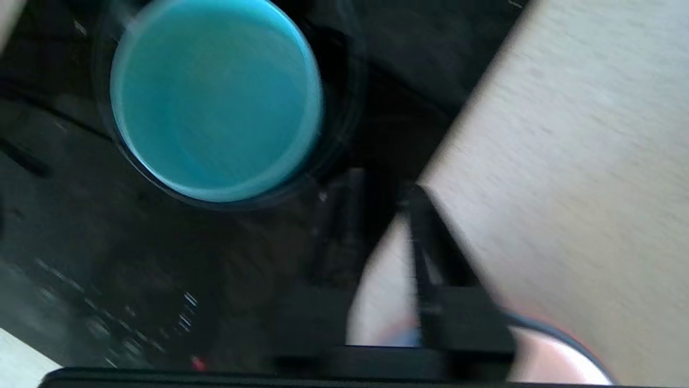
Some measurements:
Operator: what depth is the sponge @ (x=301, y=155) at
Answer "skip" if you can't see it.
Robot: skip
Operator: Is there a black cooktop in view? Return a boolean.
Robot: true
